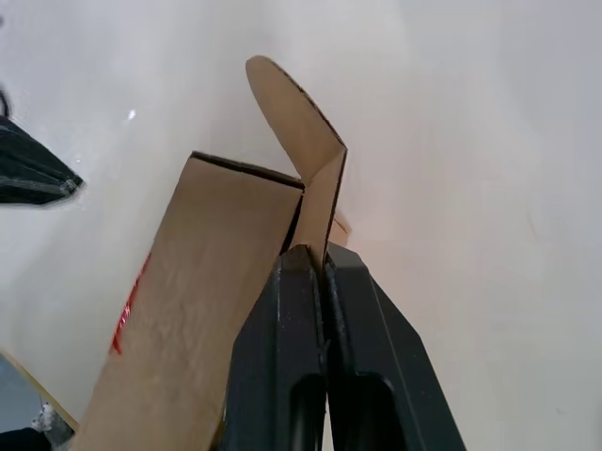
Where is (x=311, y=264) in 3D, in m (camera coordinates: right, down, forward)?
(0.003, 0.009, 0.082)

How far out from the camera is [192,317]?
5.24 inches

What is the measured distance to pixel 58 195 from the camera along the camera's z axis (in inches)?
5.79

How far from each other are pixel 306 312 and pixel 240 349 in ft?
0.041

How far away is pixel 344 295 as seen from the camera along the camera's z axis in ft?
0.219

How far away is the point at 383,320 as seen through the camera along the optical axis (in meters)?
0.064

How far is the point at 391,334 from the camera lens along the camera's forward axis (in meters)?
0.063

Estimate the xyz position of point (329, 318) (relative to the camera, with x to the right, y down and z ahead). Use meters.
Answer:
(0.006, 0.017, 0.066)

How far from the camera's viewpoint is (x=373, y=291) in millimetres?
69

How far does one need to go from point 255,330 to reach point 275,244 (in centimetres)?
6.1

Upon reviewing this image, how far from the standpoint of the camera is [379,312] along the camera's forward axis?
0.065 m

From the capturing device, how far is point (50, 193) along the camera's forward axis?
5.73 inches

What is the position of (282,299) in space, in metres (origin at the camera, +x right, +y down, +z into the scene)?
(-0.002, 0.013, 0.067)

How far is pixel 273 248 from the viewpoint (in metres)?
0.123
